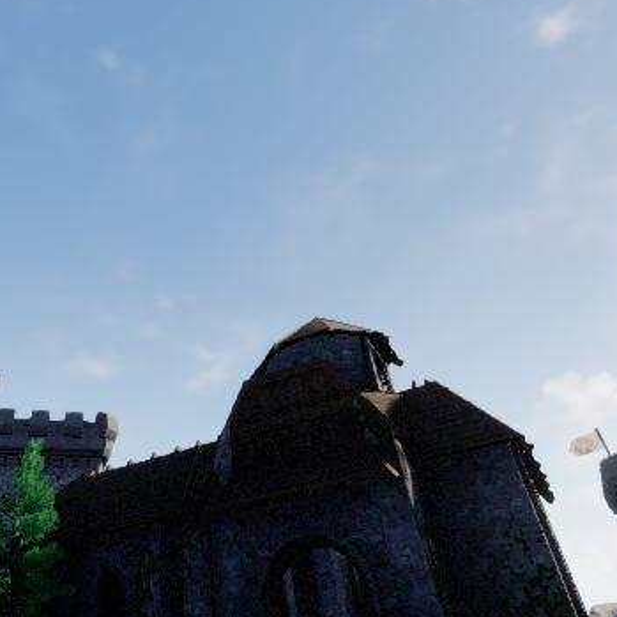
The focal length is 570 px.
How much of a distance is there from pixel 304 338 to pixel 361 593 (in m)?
11.0

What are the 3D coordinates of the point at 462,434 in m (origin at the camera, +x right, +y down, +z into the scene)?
(4.77, 4.05, 20.50)

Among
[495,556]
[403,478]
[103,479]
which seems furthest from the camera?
[103,479]

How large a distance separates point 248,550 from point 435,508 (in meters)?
6.11

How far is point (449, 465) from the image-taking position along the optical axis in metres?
20.4

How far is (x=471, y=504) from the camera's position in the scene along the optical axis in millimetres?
19658

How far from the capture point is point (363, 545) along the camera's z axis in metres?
17.3

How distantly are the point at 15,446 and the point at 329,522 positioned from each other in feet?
104

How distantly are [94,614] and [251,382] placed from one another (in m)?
11.0

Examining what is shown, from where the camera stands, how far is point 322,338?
24553 millimetres

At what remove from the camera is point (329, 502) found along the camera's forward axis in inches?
711

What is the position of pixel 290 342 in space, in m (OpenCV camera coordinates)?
(-0.95, 1.46, 24.67)

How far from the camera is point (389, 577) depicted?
16.7 meters

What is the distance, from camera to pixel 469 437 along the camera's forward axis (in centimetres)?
2025

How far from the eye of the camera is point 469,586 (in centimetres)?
1878

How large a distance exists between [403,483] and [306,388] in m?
4.27

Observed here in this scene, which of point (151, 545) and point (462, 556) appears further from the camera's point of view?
point (151, 545)

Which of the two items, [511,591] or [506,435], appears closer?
[511,591]

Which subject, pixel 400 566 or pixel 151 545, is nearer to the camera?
pixel 400 566

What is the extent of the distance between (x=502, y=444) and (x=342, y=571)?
11155 mm

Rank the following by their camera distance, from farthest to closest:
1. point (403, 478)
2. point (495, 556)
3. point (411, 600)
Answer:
point (495, 556)
point (403, 478)
point (411, 600)

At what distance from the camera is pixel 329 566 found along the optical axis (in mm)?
25453

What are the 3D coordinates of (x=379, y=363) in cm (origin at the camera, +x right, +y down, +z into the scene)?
(286, 241, 2666)
